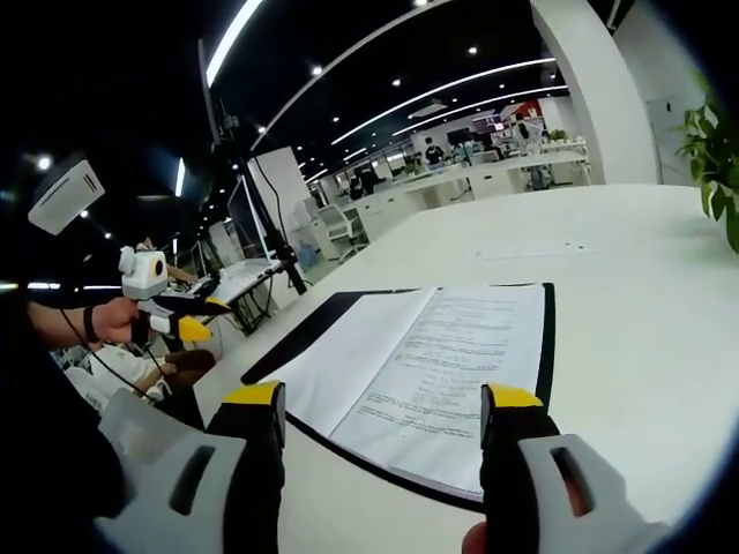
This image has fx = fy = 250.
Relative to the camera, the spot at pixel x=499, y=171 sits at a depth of 188.4 cm.
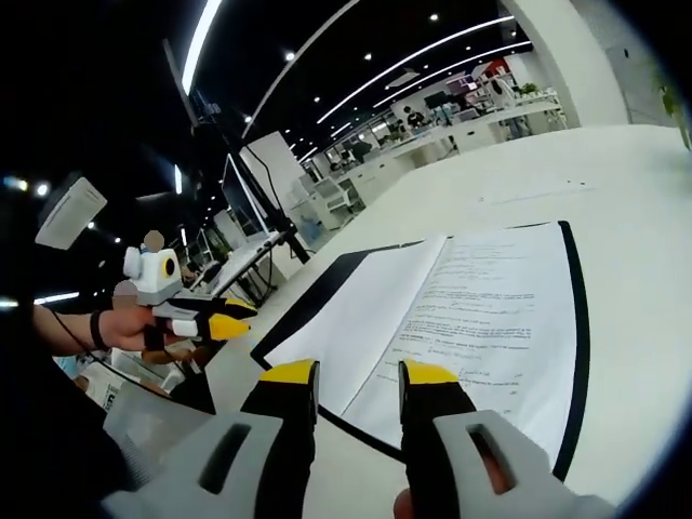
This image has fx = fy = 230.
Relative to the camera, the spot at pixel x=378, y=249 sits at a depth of 47.3 cm.
